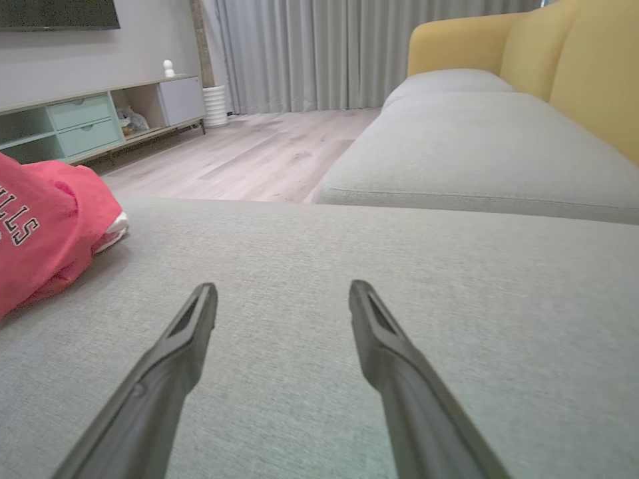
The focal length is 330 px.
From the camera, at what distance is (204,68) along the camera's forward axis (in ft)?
10.104

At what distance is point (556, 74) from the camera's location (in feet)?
4.308

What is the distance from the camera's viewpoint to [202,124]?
2965 millimetres

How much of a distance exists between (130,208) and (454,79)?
1856mm

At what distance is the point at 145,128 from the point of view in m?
2.494

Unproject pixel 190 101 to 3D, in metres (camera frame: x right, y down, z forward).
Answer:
(-1.070, -1.150, 2.704)

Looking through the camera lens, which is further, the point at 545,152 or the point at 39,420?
the point at 545,152

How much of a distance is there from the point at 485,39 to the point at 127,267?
268.4cm

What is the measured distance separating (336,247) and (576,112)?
111.5 centimetres

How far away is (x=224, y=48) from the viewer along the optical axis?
359.6 cm

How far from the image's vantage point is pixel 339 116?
322.2cm

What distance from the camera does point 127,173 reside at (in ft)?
6.744

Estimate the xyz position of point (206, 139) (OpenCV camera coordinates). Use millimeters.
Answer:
(-971, -858, 2783)

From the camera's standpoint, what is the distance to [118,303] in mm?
258

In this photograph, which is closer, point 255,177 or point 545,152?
point 545,152

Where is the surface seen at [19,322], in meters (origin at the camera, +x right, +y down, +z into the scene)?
(-0.257, 0.071, 0.244)

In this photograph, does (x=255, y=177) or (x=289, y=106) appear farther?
(x=289, y=106)

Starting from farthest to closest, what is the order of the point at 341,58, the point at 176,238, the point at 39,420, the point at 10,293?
the point at 341,58
the point at 176,238
the point at 10,293
the point at 39,420

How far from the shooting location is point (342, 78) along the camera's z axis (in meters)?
3.436

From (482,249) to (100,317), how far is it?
13.13 inches

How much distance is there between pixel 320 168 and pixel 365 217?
1484mm

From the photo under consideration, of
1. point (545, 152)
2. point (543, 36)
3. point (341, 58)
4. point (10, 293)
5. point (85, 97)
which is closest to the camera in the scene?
point (10, 293)

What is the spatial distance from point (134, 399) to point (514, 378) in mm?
197
